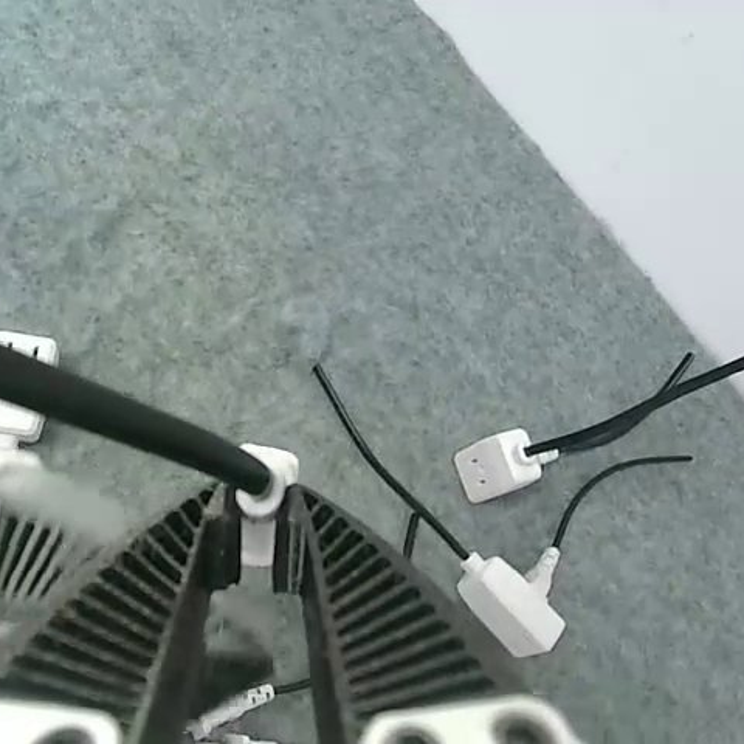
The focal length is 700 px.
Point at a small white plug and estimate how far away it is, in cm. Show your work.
Position in the image: (495, 465)
Edge pixels: (496, 434), (517, 489)
Span in the image = √((517 − 496)² + (489 − 434)²) = 59 px
Actual span ≈ 3.0 cm
Depth = focal length × actual span / span in the image = 700 × 3.0 / 59 = 35.6 cm
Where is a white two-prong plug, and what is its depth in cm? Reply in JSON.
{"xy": [10, 425], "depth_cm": 32.3}
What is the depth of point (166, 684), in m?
0.080
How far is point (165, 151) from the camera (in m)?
0.423
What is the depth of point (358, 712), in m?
0.075
